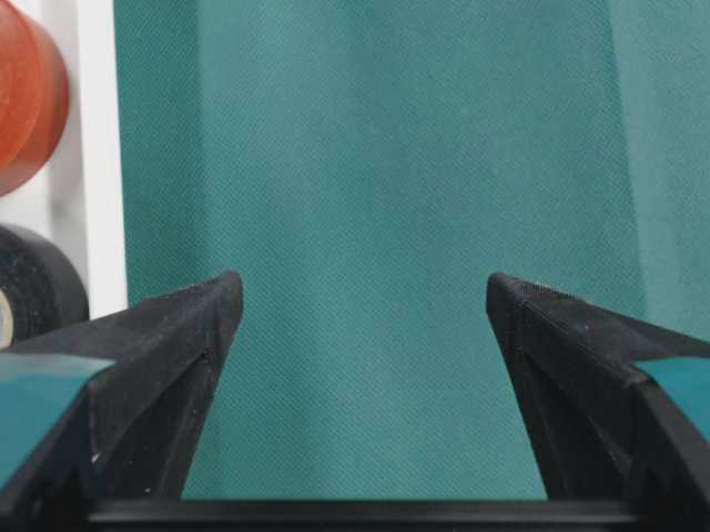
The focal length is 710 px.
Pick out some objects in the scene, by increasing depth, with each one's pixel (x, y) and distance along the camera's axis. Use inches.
- black tape roll: [41, 292], 8.8 in
- orange round object: [33, 83], 9.0 in
- white tray: [74, 201], 9.6 in

